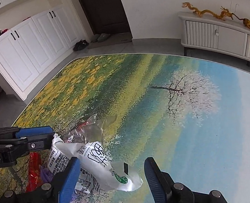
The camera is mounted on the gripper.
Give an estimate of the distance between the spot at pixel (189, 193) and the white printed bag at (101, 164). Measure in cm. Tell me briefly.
My estimate is 8.1 cm.
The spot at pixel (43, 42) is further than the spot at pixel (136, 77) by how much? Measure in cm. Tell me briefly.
The spot at pixel (43, 42) is farther by 133.0 cm.
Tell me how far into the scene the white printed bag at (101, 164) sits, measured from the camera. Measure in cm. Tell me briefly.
11.3 cm, roughly.
